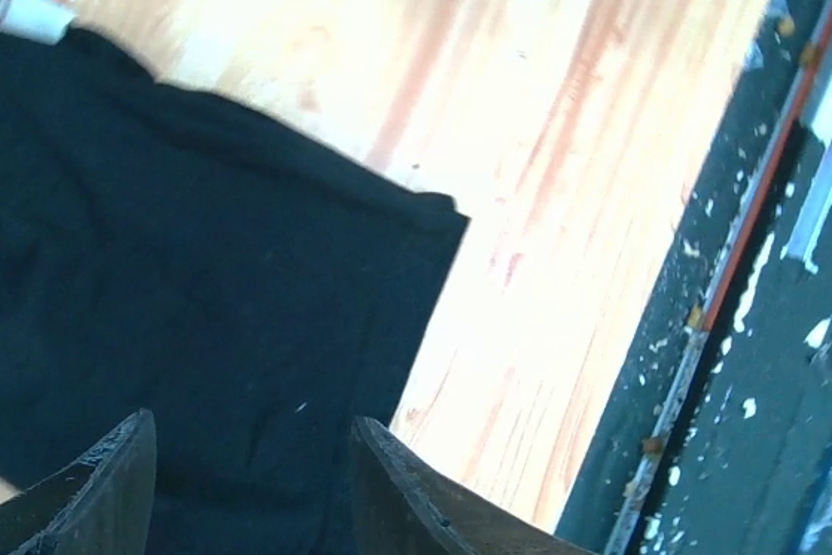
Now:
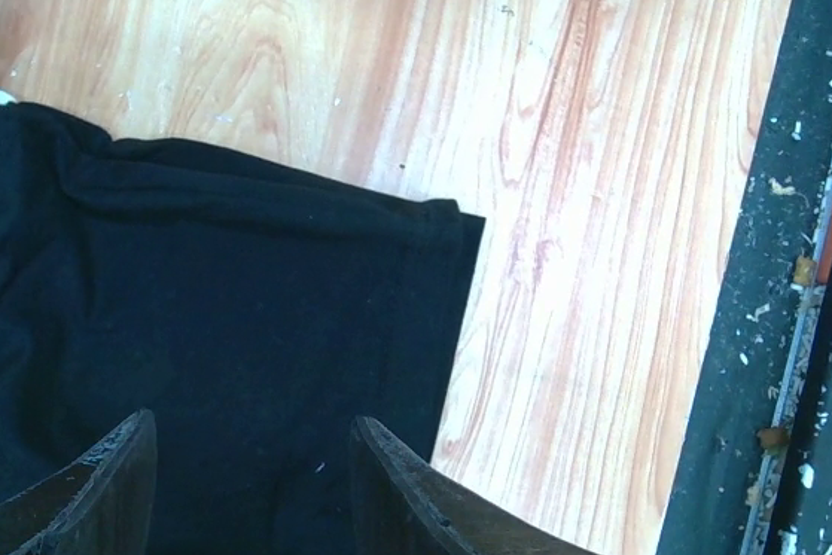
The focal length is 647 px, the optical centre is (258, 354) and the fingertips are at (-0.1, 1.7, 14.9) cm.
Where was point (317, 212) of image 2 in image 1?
[341, 188]
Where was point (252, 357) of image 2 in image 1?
[257, 302]
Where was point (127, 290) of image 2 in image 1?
[154, 222]
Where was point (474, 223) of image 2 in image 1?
[462, 221]
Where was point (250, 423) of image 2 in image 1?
[245, 360]
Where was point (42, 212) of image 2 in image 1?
[73, 131]
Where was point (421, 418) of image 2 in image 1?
[392, 377]
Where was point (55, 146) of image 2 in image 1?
[93, 77]
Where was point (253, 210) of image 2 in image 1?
[286, 176]
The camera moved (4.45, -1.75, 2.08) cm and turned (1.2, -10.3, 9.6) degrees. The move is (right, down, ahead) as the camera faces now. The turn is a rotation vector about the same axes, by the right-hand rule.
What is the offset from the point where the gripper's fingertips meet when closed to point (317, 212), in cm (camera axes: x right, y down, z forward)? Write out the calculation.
Same point in image 1: (341, 188)
Lens distortion: small
Without the rotation = (341, 188) rotated by (-1.2, 10.3, -9.6) degrees = (433, 175)
Parallax in x = 433 - 317 = 116 px
Pixels from centre = 433 - 258 = 175 px
Depth = (focal length * move right - pixels from centre * move ahead) / parallax = (647 * 4.45 - 175 * 2.08) / 116 = (2879.15 - 364) / 116 = 2515.15 / 116 = 21.7 cm
Right of the camera = (x - centre x) * depth / focal length = (317 - 258) * 21.7 / 647 = 2.0 cm
Down from the camera = (y - centre y) * depth / focal length = (212 - 354) * 21.7 / 647 = -4.8 cm
Offset = (right, down, depth) - fingertips = (2.0, -4.8, 21.7) - (-0.1, 1.7, 14.9) = (2.1, -6.5, 6.8) cm
Between the fingers? no
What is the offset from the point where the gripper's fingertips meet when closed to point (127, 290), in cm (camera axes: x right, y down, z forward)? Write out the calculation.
Same point in image 1: (154, 222)
Lens distortion: small
Without the rotation = (154, 222) rotated by (-1.2, 10.3, -9.6) degrees = (252, 247)
Parallax in x = 252 - 127 = 125 px
Pixels from centre = 252 - 258 = -6 px
Depth = (focal length * move right - pixels from centre * move ahead) / parallax = (647 * 4.45 - (-6) * 2.08) / 125 = (2879.15 - (-12.48)) / 125 = 2891.63 / 125 = 23.1 cm
Right of the camera = (x - centre x) * depth / focal length = (127 - 258) * 23.1 / 647 = -4.7 cm
Down from the camera = (y - centre y) * depth / focal length = (290 - 354) * 23.1 / 647 = -2.3 cm
Offset = (right, down, depth) - fingertips = (-4.7, -2.3, 23.1) - (-0.1, 1.7, 14.9) = (-4.6, -4.0, 8.2) cm
Between the fingers? no
